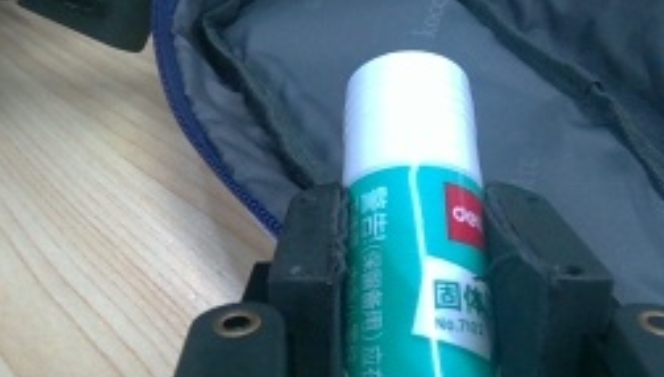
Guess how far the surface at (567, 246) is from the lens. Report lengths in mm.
79

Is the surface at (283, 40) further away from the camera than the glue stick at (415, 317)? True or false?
True

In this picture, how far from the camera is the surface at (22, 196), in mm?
193

